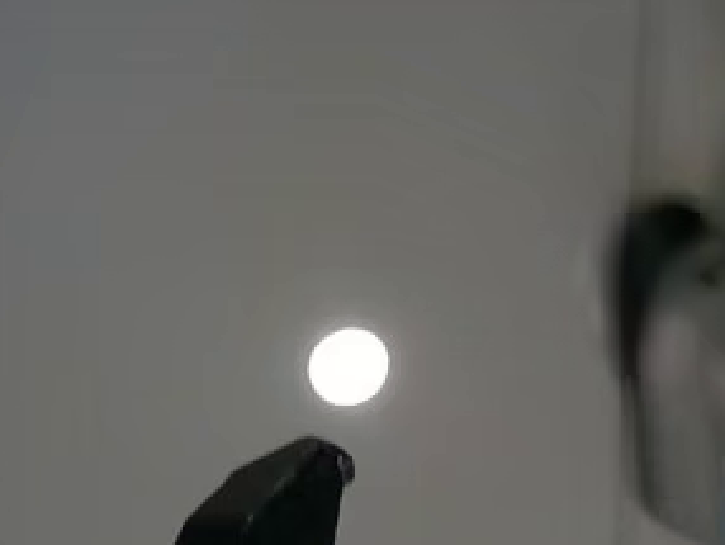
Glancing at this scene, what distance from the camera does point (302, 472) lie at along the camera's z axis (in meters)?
0.107

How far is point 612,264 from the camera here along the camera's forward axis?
63.1cm

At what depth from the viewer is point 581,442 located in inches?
25.77

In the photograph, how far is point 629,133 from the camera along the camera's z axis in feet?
2.043

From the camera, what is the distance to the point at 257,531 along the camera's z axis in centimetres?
9.0

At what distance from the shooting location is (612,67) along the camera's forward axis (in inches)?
24.39

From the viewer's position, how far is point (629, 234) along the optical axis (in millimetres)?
624

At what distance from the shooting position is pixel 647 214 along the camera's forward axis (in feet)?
2.049

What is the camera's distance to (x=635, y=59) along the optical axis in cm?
61.7
